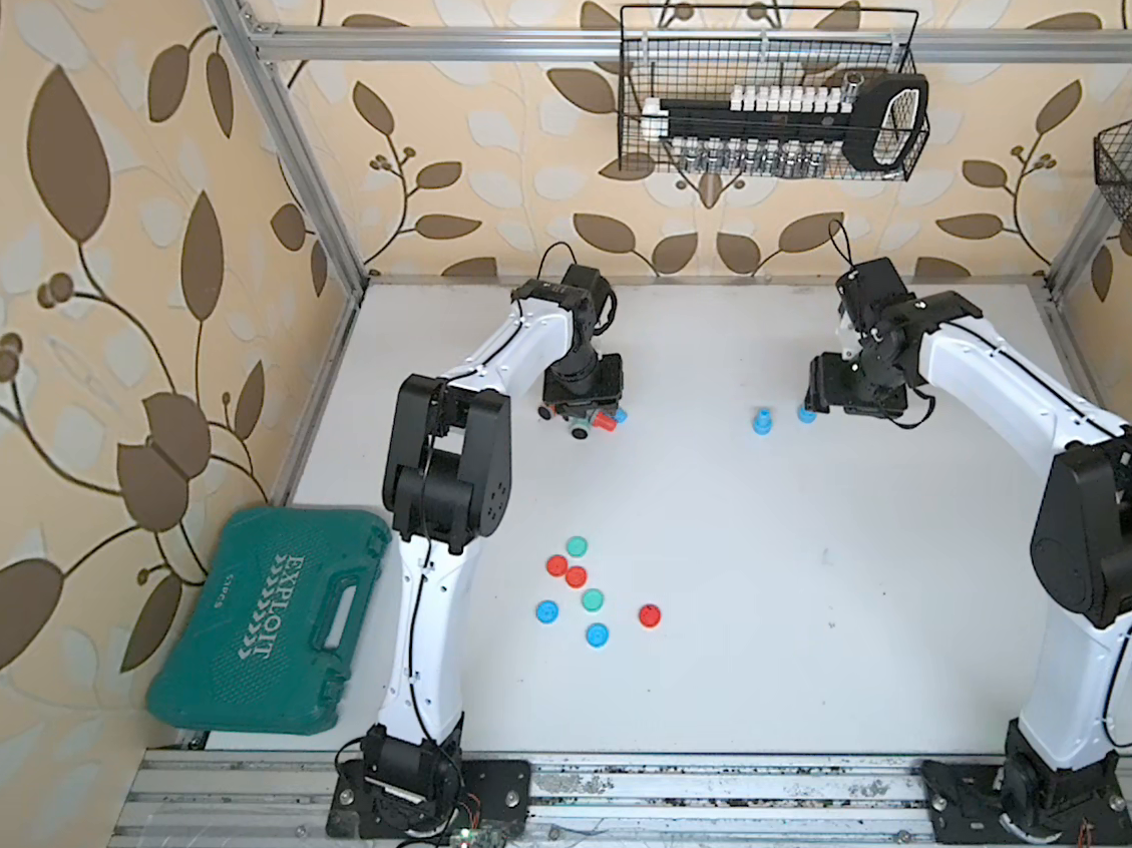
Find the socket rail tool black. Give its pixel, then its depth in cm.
(873, 123), 85.1 cm
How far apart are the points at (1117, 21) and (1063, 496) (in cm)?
71.8
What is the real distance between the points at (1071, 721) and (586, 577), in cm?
53.0
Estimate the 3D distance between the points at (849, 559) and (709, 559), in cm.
17.4
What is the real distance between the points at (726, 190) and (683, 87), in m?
0.204
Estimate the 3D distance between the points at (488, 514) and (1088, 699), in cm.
50.7
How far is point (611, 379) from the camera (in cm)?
94.1
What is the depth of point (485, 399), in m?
0.621
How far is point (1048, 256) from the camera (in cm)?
123.5
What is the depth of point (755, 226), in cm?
118.6
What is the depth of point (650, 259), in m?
1.236
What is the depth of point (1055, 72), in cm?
97.8
